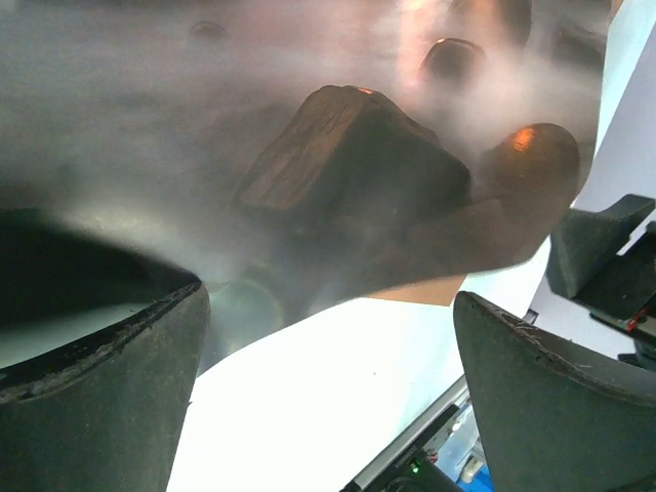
What distance is pixel (x=272, y=23) from the camera at? Use millimeters.
120
What depth does the camera see pixel (x=54, y=399) at? Use millimeters.
72
What depth would a depth sensor at the camera report for pixel (x=412, y=226)? Use millimeters.
226
What's the depth to pixel (x=107, y=279)? Use millimeters.
121
Looking at this photo, what's the depth of pixel (x=399, y=376)? Use millimeters.
340
How far back from the lens is pixel (x=242, y=43)? Use millimeters.
117
